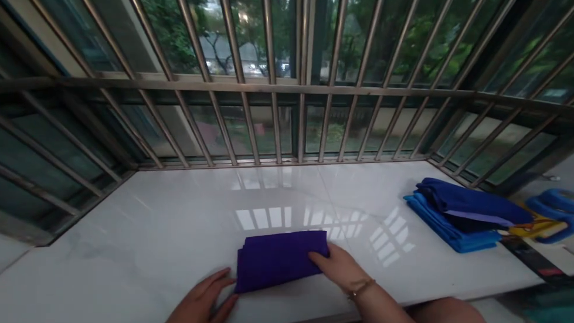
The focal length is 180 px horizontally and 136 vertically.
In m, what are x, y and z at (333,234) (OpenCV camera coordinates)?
(0.310, 0.638, 1.129)

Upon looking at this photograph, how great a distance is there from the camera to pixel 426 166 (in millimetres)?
883

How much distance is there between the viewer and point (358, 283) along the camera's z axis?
11.40 inches

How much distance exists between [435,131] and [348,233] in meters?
0.970

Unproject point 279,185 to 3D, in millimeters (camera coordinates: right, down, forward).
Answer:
(-36, 189, 1059)

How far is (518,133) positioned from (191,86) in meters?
1.117

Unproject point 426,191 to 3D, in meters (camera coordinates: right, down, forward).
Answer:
(0.483, 0.137, 0.561)

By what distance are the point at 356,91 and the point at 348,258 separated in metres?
0.681

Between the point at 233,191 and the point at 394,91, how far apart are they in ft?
3.156

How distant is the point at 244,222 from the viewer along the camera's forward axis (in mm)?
1272

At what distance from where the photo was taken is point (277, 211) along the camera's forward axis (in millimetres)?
1252

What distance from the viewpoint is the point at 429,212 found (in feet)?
1.682

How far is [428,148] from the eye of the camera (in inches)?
36.83

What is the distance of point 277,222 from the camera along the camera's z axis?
1.343m

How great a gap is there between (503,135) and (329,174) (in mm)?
726

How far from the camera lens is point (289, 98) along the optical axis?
68.6cm

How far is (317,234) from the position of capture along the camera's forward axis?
472 millimetres
